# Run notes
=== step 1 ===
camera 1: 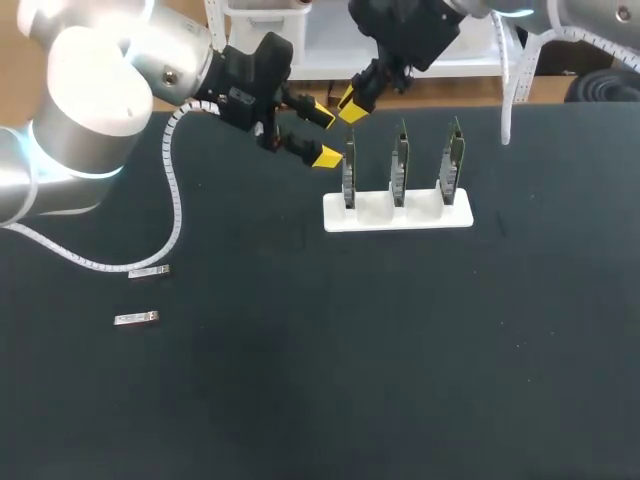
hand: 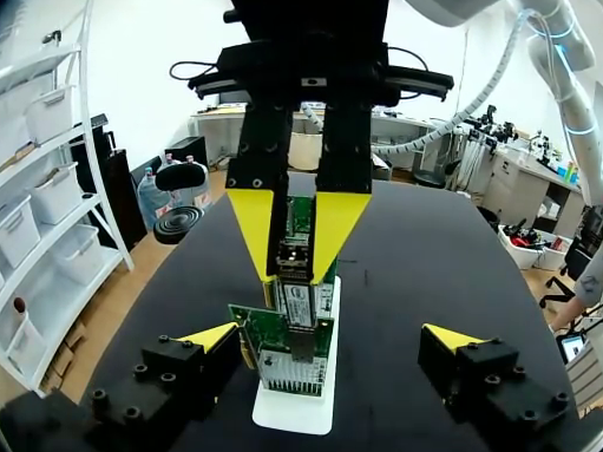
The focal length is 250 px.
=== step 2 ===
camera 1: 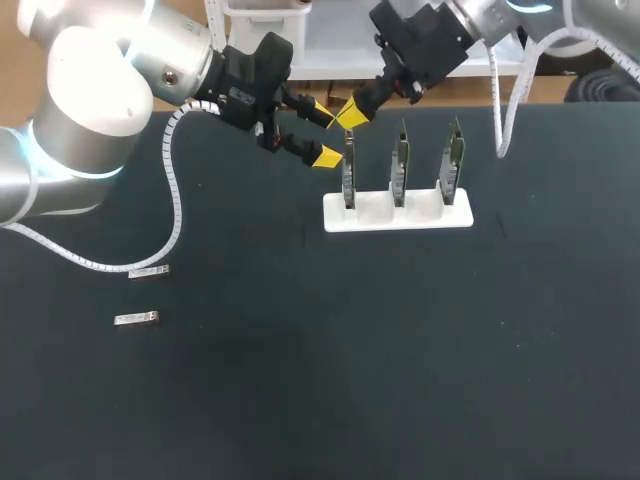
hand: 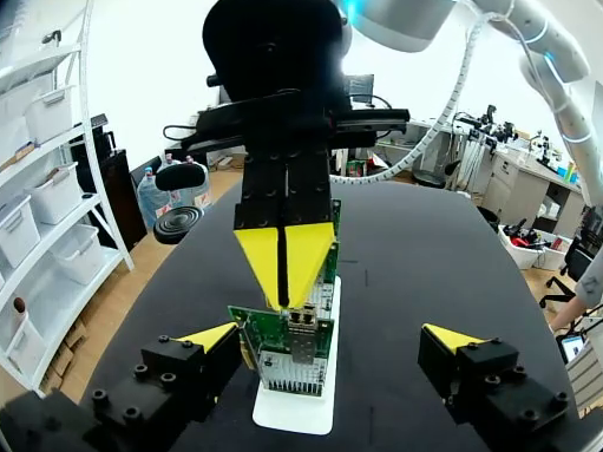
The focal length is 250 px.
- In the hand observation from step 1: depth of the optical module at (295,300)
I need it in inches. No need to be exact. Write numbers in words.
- Four inches.
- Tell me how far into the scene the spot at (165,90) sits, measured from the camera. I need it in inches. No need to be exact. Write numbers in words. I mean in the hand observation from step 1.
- Seventy-eight inches.
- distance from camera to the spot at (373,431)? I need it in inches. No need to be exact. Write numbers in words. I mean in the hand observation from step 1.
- Seven inches.
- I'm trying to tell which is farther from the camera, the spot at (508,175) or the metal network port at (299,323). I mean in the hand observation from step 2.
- The spot at (508,175).
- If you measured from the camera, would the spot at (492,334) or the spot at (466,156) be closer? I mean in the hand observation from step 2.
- The spot at (492,334).
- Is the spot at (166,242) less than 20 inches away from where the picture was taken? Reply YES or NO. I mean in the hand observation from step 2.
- NO.
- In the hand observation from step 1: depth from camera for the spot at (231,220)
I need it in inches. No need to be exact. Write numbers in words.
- Twenty inches.
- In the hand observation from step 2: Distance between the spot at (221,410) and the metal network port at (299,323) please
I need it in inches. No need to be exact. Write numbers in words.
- Seven inches.
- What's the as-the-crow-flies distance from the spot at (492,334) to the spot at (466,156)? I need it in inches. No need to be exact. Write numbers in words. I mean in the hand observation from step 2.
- One hundred three inches.
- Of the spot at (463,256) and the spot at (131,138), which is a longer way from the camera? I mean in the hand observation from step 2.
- The spot at (131,138).
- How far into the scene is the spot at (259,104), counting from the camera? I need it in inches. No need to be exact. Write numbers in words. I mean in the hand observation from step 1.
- Four inches.
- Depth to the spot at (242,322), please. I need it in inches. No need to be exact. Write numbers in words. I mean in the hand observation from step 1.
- Six inches.
